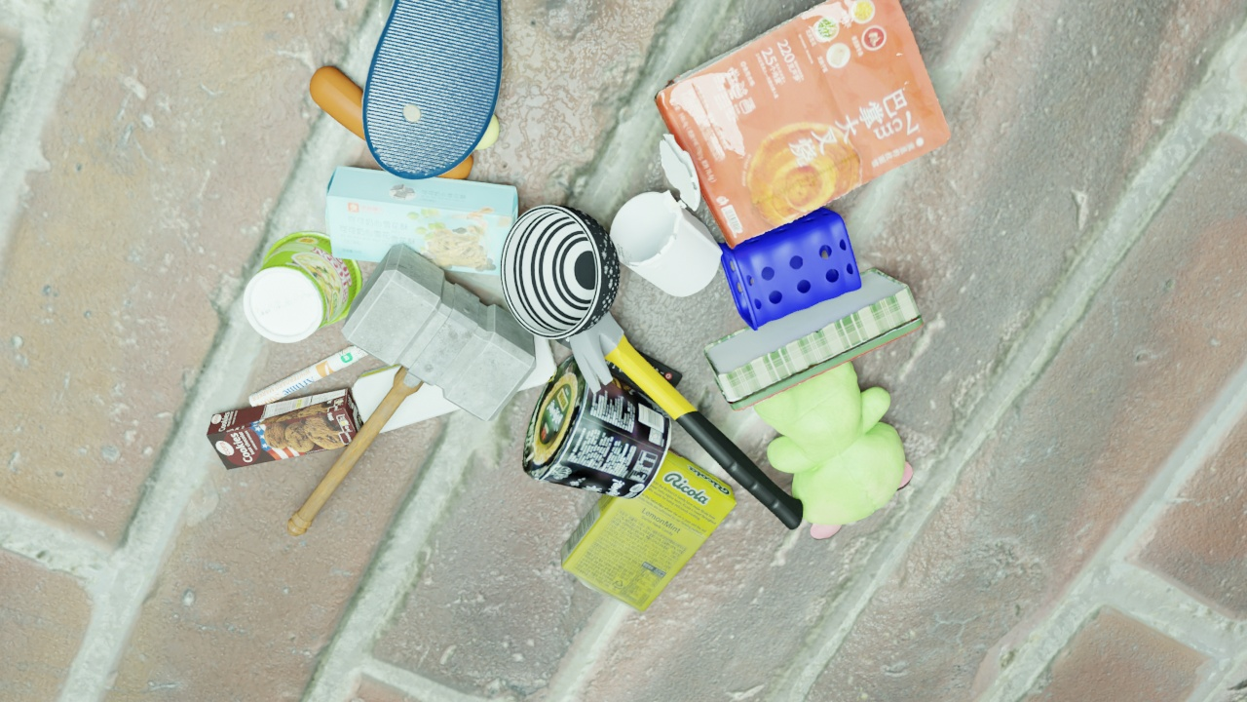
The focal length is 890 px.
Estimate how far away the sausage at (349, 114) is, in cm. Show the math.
Edge pixels: (310, 78), (464, 179)
Real size ≈ 17.3 cm
Size in pixels = √((464 - 310)² + (179 - 78)²) = 184 px
Depth = focal length × real size / size in pixels = 890 × 17.3 / 184 = 83.7 cm
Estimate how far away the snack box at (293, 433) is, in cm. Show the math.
Edge pixels: (211, 443), (359, 414)
Real size ≈ 15.5 cm
Size in pixels = √((359 - 211)² + (443 - 414)²) = 151 px
Depth = focal length × real size / size in pixels = 890 × 15.5 / 151 = 91.4 cm
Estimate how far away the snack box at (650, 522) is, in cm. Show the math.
Edge pixels: (698, 466), (592, 588)
Real size ≈ 18.0 cm
Size in pixels = √((698 - 592)² + (588 - 466)²) = 162 px
Depth = focal length × real size / size in pixels = 890 × 18.0 / 162 = 98.9 cm
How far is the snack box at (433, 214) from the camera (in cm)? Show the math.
Edge pixels: (325, 198), (515, 220)
Real size ≈ 18.3 cm
Size in pixels = √((515 - 325)² + (220 - 198)²) = 191 px
Depth = focal length × real size / size in pixels = 890 × 18.3 / 191 = 85.3 cm
